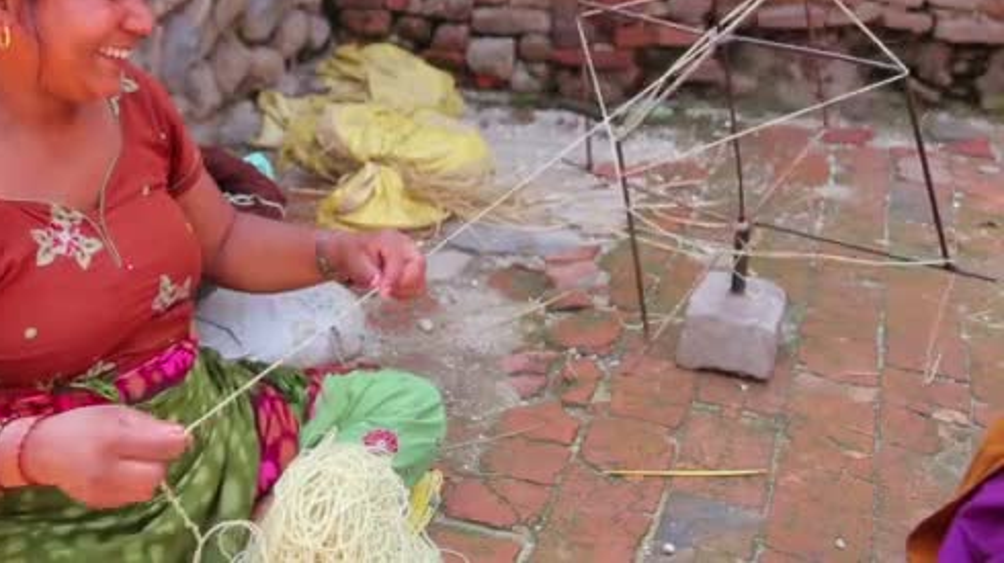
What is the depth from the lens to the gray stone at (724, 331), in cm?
266.2
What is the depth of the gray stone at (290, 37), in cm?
461.3
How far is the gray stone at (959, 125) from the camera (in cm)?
425.8
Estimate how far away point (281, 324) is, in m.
2.482
